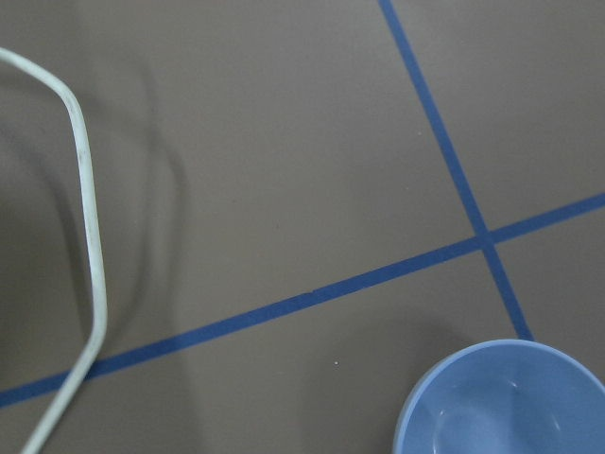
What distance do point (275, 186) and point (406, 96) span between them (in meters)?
0.12

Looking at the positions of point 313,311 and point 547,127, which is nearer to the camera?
point 313,311

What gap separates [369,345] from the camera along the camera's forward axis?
28.7cm

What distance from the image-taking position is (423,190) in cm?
31.1

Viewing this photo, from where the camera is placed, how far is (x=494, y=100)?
1.077 ft

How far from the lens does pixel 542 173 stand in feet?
1.05

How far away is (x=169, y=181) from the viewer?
300mm

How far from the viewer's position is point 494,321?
0.30 metres

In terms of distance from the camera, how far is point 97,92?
310 millimetres

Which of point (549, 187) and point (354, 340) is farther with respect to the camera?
point (549, 187)

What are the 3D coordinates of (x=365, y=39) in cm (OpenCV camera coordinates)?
(4.7, -14.3, 33.1)

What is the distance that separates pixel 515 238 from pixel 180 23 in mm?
289

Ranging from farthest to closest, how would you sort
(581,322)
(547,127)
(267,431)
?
1. (547,127)
2. (581,322)
3. (267,431)

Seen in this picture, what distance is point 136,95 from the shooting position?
1.020 feet

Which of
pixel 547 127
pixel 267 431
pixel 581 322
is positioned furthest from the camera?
pixel 547 127

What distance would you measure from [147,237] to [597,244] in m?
0.31

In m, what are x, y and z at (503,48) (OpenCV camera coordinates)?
(0.155, -0.139, 0.338)

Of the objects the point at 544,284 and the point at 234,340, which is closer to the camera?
the point at 234,340

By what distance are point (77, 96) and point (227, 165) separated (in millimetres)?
116

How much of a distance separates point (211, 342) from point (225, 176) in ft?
0.37

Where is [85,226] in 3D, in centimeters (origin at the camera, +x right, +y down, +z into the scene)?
(-14.2, -0.2, 28.7)

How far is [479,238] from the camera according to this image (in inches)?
12.05

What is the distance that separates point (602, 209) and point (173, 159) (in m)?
0.31
